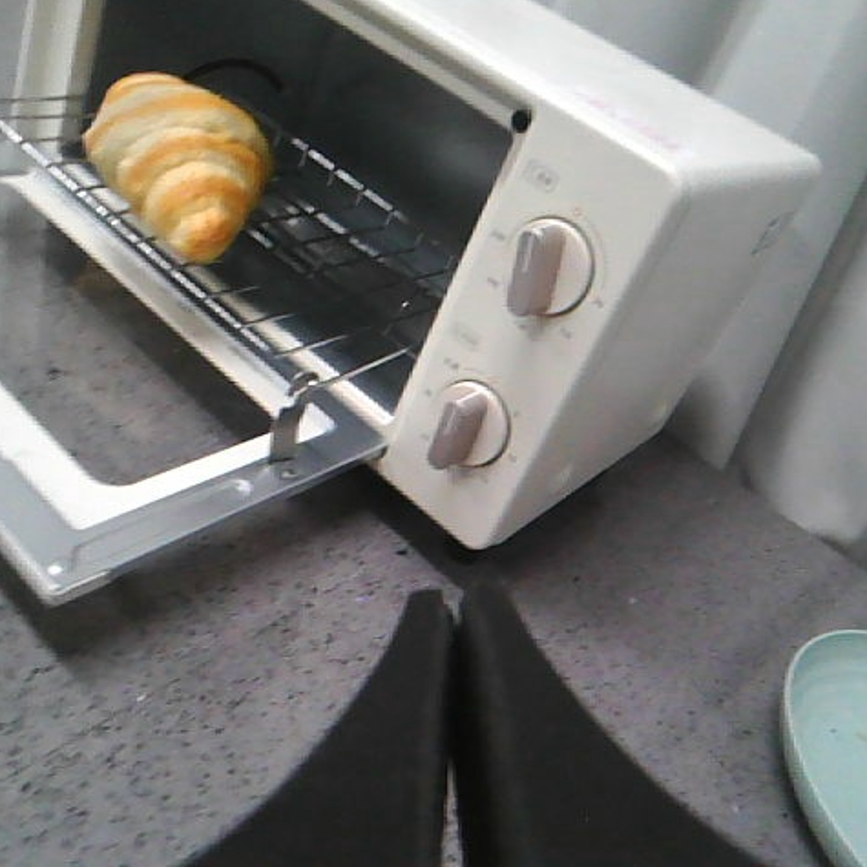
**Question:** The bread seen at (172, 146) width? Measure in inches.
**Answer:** 3.4in wide.

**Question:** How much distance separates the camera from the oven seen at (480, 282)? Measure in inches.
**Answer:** Roughly 14.1in from the viewpoint.

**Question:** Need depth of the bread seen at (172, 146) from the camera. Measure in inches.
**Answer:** Approximately 15.7in.

